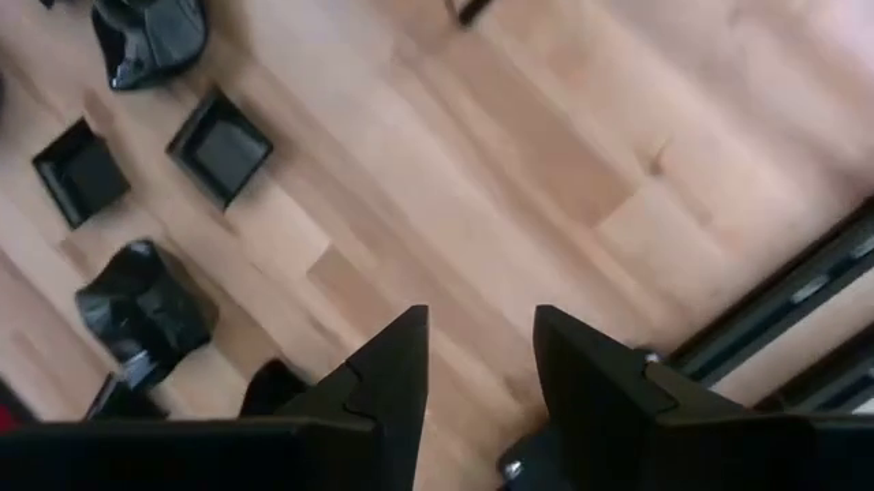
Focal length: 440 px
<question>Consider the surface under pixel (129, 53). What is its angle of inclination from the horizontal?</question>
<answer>about 2°</answer>
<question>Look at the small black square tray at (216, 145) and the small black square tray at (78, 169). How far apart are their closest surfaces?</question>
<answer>about 5.3 centimeters</answer>
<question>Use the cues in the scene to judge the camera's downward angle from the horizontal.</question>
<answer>about 76°</answer>
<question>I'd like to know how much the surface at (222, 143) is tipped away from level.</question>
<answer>about 6°</answer>
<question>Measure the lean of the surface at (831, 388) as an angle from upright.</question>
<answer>about 82°</answer>
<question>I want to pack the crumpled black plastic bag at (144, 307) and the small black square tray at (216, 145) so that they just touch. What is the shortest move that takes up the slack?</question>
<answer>about 5.3 centimeters</answer>
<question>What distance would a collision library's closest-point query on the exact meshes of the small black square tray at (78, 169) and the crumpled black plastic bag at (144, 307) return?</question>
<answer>about 4.3 centimeters</answer>
